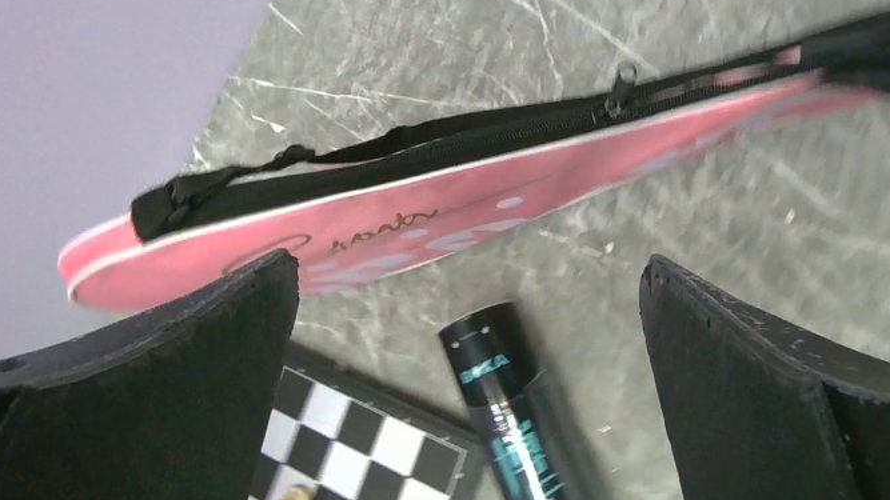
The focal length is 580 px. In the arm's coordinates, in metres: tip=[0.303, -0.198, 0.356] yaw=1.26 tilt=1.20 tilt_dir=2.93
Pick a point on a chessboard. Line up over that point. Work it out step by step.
Chessboard: at (383, 459)
Where the gripper would land: (596, 342)
Gap right in the image ≈ -0.171 m
Gap up in the image ≈ -0.093 m
Image right, in the arm's axes = (cos(yaw), sin(yaw)) = (cos(1.26), sin(1.26)) = (0.306, 0.952)
Image up, in the arm's axes = (-sin(yaw), cos(yaw)) = (-0.952, 0.306)
Move = gap right × image right + gap up × image up = -0.171 × (0.306, 0.952) + (-0.093) × (-0.952, 0.306) = (0.036, -0.191) m
Goal = tip + move = (0.303, -0.198) + (0.036, -0.191) = (0.339, -0.389) m
Distance to move = √(0.036² + (-0.191)²) = 0.194 m
Lined up to begin with (within 0.02 m)? 0.194 ≥ 0.02, so no
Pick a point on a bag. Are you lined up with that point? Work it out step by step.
Bag: at (426, 190)
Where the gripper would land: (596, 342)
Gap right in the image ≈ -0.061 m
Gap up in the image ≈ 0.062 m
Image right, in the arm's axes = (cos(yaw), sin(yaw)) = (cos(1.26), sin(1.26)) = (0.306, 0.952)
Image up, in the arm's axes = (-sin(yaw), cos(yaw)) = (-0.952, 0.306)
Move = gap right × image right + gap up × image up = -0.061 × (0.306, 0.952) + 0.062 × (-0.952, 0.306) = (-0.078, -0.039) m
Goal = tip + move = (0.303, -0.198) + (-0.078, -0.039) = (0.225, -0.237) m
Distance to move = √((-0.078)² + (-0.039)²) = 0.087 m
Lined up (within 0.02 m)? 0.087 ≥ 0.02, so no
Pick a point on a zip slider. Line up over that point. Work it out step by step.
Zip slider: at (618, 99)
Where the gripper would land: (596, 342)
Gap right in the image ≈ 0.036 m
Gap up in the image ≈ 0.096 m
Image right, in the arm's axes = (cos(yaw), sin(yaw)) = (cos(1.26), sin(1.26)) = (0.306, 0.952)
Image up, in the arm's axes = (-sin(yaw), cos(yaw)) = (-0.952, 0.306)
Move = gap right × image right + gap up × image up = 0.036 × (0.306, 0.952) + 0.096 × (-0.952, 0.306) = (-0.080, 0.064) m
Goal = tip + move = (0.303, -0.198) + (-0.080, 0.064) = (0.223, -0.134) m
Distance to move = √((-0.080)² + 0.064²) = 0.102 m
Lined up to begin with (within 0.02 m)? 0.102 ≥ 0.02, so no
